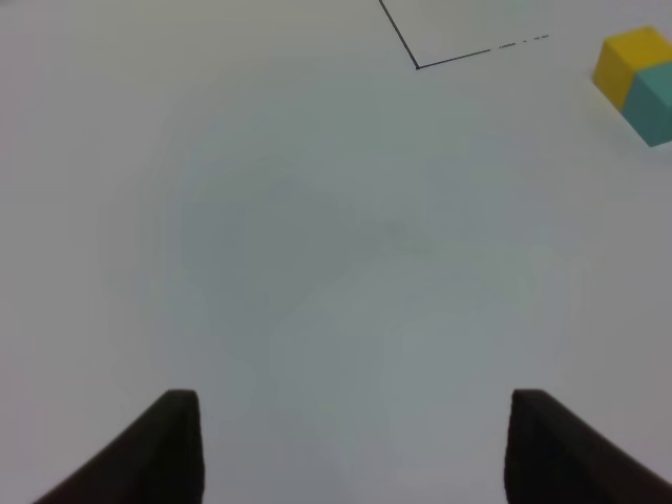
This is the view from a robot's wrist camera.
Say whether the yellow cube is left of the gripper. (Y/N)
N
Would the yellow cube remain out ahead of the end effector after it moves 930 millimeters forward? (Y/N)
N
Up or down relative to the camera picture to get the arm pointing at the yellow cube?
up
